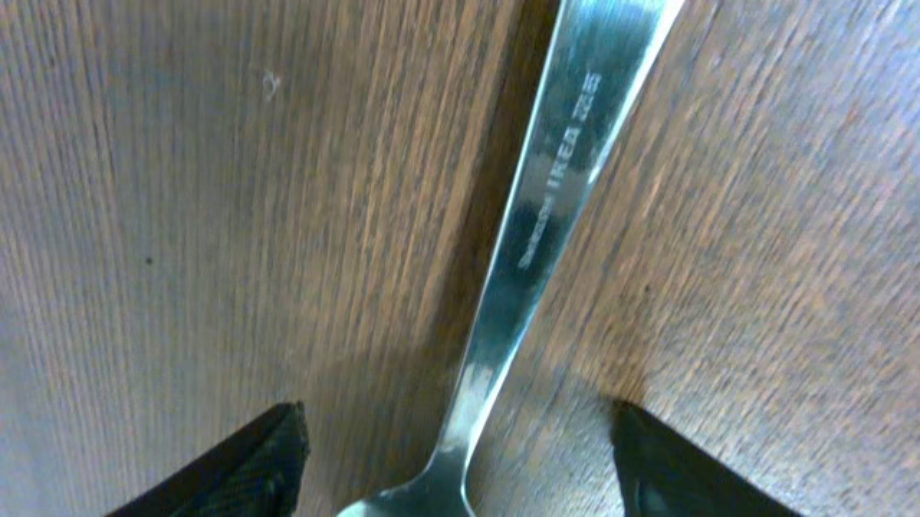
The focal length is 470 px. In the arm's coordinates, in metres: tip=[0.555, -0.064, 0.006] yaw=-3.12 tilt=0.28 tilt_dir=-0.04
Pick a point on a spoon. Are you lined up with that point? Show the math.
Spoon: pixel (608, 33)
Spot straight below the gripper: (457, 420)
Error right in the picture ≈ 0.021 m
Error up in the picture ≈ 0.073 m
Picture right, in the arm's axes = (cos(yaw), sin(yaw)) = (cos(-3.12), sin(-3.12)) = (-1.000, -0.022)
Picture up, in the arm's axes = (-sin(yaw), cos(yaw)) = (0.022, -1.000)
Move = error right × picture right + error up × picture up = 0.021 × (-1.000, -0.022) + 0.073 × (0.022, -1.000) = (-0.019, -0.073) m
New position = tip + move = (0.555, -0.064) + (-0.019, -0.073) = (0.536, -0.137) m
Distance to move = √((-0.019)² + (-0.073)²) = 0.075 m
Lined up (within 0.02 m)? 0.075 ≥ 0.02, so no
